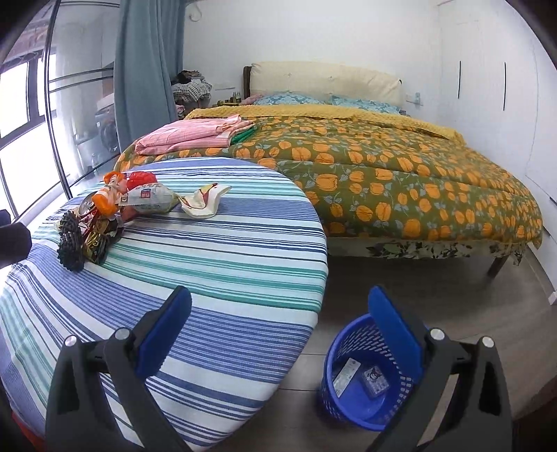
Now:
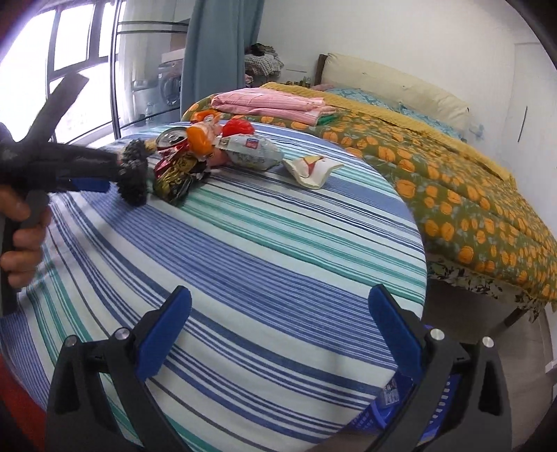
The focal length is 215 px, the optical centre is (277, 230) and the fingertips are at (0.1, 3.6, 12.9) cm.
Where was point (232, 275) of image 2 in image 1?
[132, 314]
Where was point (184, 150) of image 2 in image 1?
[98, 214]
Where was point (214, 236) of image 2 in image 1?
[122, 284]
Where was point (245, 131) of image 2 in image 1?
[143, 182]
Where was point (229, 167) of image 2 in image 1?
[140, 216]
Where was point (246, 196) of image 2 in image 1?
[148, 242]
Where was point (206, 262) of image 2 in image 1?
[117, 307]
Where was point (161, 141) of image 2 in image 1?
[82, 209]
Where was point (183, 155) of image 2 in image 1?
[98, 219]
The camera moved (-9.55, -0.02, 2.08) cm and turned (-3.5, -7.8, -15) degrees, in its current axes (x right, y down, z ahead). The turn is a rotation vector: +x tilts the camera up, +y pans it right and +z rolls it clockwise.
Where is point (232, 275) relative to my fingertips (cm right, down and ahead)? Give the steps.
Same point in image 1: (132, 314)
Lens distortion: too large to triangulate
Estimated depth ~ 16.1 cm
Right of the camera = (x - centre x) * depth / focal length = (232 - 277) * 16.1 / 215 = -3.4 cm
Down from the camera = (y - centre y) * depth / focal length = (275 - 230) * 16.1 / 215 = 3.4 cm
Offset = (right, down, depth) - fingertips = (-3.4, 3.4, 16.1) - (0.1, 3.6, 12.9) = (-3.5, -0.2, 3.2) cm
Between the fingers? no
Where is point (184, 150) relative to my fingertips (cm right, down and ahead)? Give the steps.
Same point in image 1: (98, 214)
Lens distortion: too large to triangulate
Estimated depth ~ 24.4 cm
Right of the camera ~ -12.1 cm
Down from the camera ~ -10.4 cm
Offset = (right, down, depth) - fingertips = (-12.1, -10.4, 24.4) - (0.1, 3.6, 12.9) = (-12.2, -14.0, 11.5) cm
Between the fingers? no
